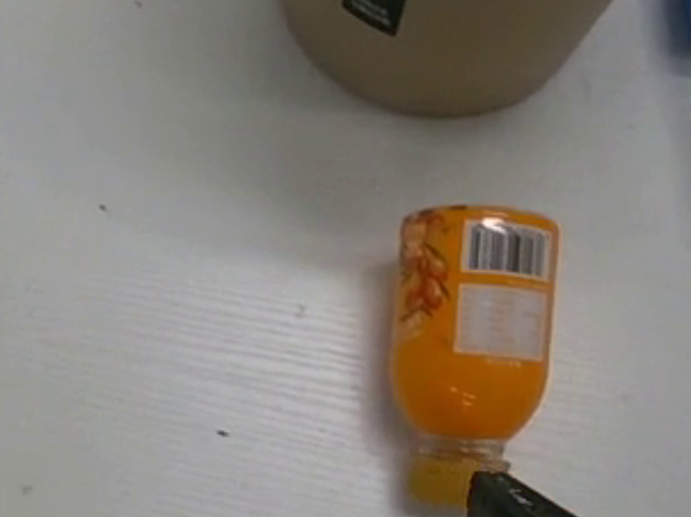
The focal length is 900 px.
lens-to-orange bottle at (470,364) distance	33.7 cm
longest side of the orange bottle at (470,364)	11.6 cm
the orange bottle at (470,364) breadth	5.9 cm
